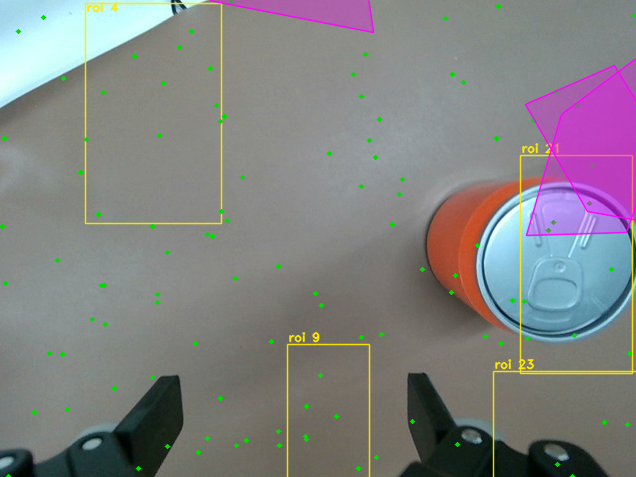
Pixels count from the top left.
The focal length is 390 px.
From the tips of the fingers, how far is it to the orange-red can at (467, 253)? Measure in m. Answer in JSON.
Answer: {"value_m": 0.306}
